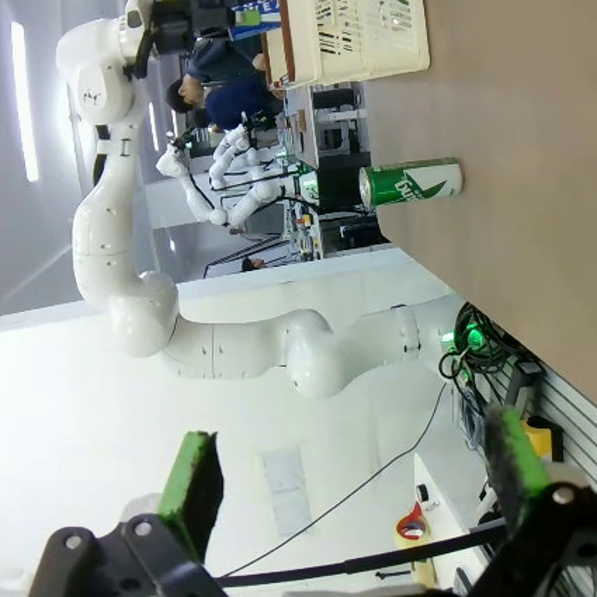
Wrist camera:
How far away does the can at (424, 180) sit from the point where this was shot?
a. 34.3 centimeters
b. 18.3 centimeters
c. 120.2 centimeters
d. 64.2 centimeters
d
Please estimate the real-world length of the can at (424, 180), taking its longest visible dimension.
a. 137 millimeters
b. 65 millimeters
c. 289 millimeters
a
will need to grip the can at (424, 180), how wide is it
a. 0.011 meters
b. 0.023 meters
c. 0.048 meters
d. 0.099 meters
c
